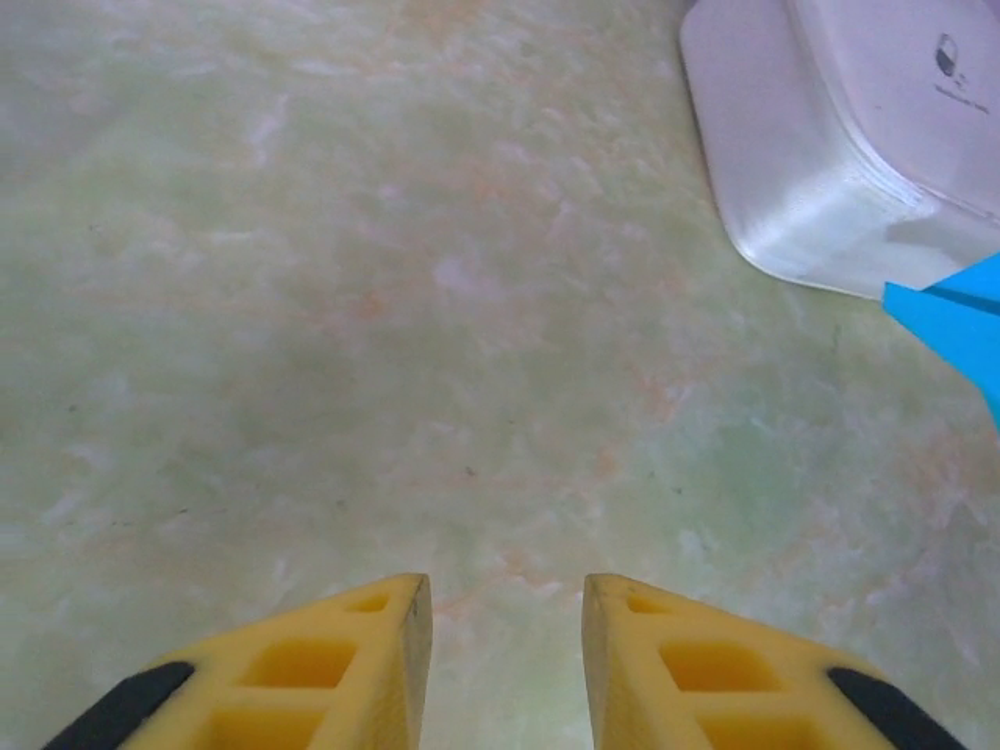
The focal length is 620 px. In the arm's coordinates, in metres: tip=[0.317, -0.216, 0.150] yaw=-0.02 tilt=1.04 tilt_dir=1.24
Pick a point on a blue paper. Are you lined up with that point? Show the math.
Blue paper: at (953, 316)
Going straight down, the gripper lands at: (323, 618)
Error right in the image ~ 0.239 m
Error up in the image ~ 0.130 m
Image right, in the arm's axes = (cos(yaw), sin(yaw)) = (cos(-0.02), sin(-0.02)) = (1.000, -0.020)
Image up, in the arm's axes = (-sin(yaw), cos(yaw)) = (0.020, 1.000)
Move = error right * image right + error up * image up = 0.239 * (1.000, -0.020) + 0.130 * (0.020, 1.000) = (0.242, 0.125) m
New position = tip + move = (0.317, -0.216) + (0.242, 0.125) = (0.559, -0.091) m
Distance to move = sqrt(0.242**2 + 0.125**2) = 0.272 m
Lined up (within 0.02 m)? 0.272 >= 0.02, so no
